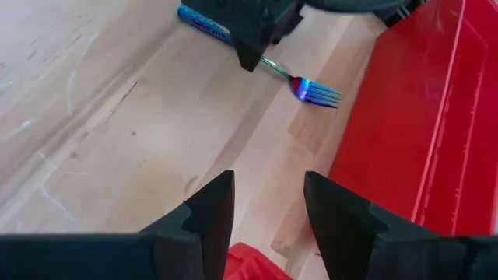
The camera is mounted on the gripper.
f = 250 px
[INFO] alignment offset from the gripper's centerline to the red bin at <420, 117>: 0.127m to the right; 0.001m up
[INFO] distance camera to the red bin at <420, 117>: 0.200m
